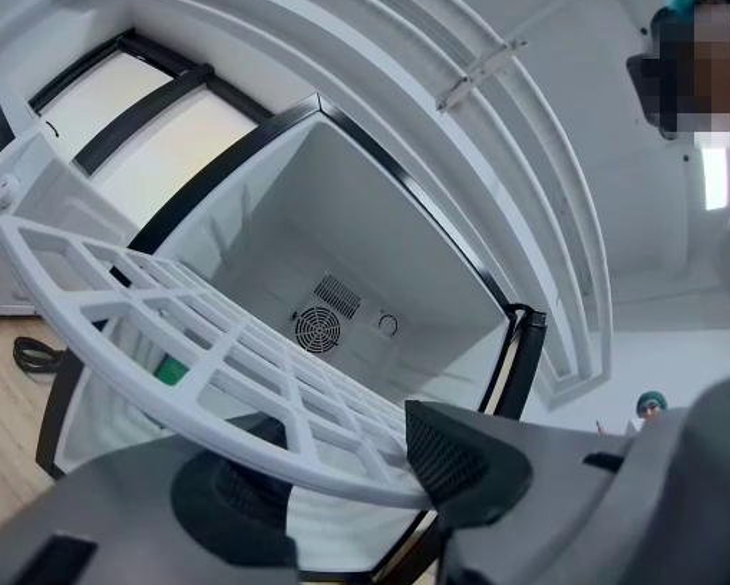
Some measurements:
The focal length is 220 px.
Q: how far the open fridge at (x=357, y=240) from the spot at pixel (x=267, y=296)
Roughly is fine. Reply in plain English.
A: About 0.17 m apart.
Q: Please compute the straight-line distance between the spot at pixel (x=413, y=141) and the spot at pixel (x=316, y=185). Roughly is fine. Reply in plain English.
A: approx 0.90 m
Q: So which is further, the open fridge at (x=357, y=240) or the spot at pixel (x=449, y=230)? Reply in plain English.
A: I think the open fridge at (x=357, y=240).
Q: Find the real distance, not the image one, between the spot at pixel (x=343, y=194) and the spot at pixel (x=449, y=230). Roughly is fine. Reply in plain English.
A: About 0.13 m, straight-line.
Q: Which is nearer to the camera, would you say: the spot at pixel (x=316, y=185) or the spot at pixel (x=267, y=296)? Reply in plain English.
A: Should be the spot at pixel (x=316, y=185).
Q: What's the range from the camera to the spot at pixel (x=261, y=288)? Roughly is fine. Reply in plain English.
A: Around 0.33 m.
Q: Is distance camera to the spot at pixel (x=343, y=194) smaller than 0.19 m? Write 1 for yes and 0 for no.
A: 0
